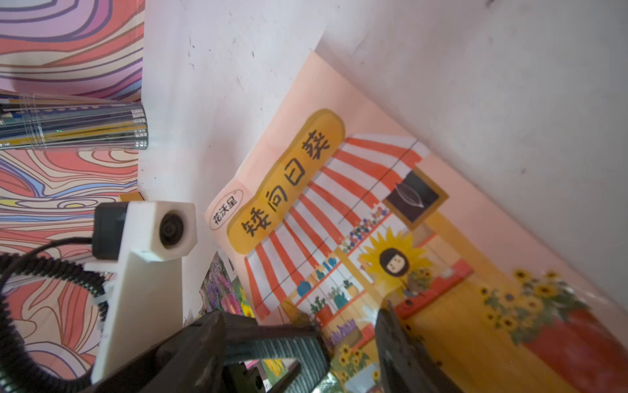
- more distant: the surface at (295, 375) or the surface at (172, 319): The surface at (172, 319)
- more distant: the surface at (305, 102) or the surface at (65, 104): The surface at (65, 104)
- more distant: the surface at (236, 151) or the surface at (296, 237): The surface at (236, 151)
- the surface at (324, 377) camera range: 12 centimeters
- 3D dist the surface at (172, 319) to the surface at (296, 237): 10 centimeters
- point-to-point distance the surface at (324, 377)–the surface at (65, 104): 51 centimeters
